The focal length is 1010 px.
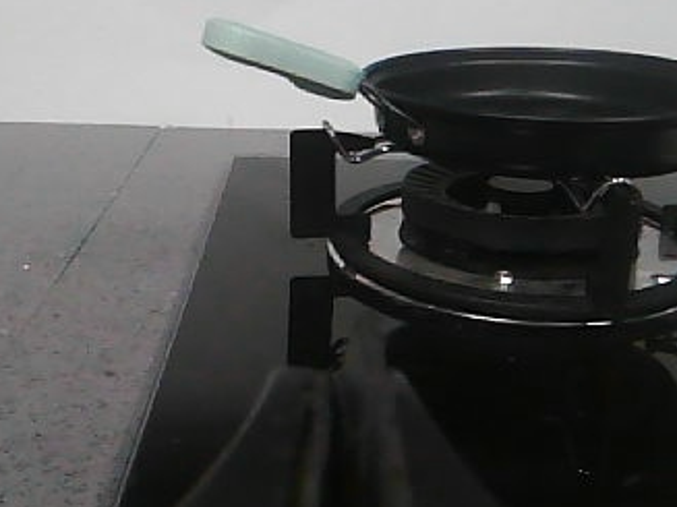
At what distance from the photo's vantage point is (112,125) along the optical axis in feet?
2.41

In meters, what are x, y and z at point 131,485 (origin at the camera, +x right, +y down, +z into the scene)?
(-0.060, 0.067, 0.297)

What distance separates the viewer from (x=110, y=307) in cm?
42.1

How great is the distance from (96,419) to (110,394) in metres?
0.02

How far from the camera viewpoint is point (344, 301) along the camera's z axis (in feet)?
1.40

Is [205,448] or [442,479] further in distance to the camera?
[205,448]

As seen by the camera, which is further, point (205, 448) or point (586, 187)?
point (586, 187)

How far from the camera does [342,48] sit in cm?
71.9

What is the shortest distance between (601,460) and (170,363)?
0.506 ft

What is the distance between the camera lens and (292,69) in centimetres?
36.6

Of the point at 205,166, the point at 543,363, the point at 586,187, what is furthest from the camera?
the point at 205,166

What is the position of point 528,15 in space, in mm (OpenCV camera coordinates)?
(135, -169, 714)

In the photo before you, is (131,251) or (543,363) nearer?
(543,363)

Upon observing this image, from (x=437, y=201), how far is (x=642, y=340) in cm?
10.3

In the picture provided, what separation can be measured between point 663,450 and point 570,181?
119 millimetres

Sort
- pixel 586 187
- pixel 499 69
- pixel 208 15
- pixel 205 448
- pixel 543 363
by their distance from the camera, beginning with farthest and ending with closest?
1. pixel 208 15
2. pixel 499 69
3. pixel 586 187
4. pixel 543 363
5. pixel 205 448

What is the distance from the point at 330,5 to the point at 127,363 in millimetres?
403

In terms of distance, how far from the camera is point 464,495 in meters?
0.09

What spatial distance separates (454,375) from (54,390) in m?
0.14

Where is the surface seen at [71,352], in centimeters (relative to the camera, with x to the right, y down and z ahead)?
(-9.9, 3.7, 38.1)

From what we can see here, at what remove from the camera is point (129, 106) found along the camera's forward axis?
0.73 m

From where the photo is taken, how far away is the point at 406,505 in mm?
88

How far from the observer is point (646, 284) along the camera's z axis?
42.6 centimetres
